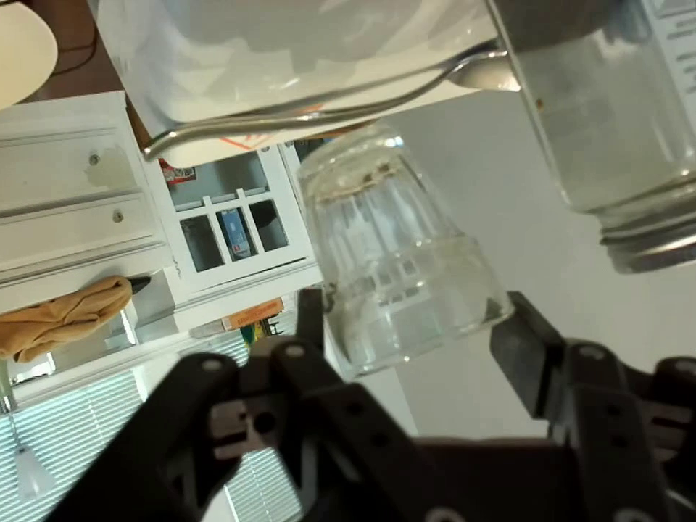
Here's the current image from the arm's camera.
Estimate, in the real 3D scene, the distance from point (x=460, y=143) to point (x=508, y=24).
Approximately 187 centimeters.
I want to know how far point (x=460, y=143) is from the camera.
197 centimeters.
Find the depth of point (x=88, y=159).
150 centimeters.
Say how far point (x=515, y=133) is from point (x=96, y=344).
About 157 centimeters.
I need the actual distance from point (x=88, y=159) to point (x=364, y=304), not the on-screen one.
I'd say 159 centimeters.
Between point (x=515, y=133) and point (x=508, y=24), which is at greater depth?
Point (x=515, y=133) is farther.
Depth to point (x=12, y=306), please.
133 centimeters.
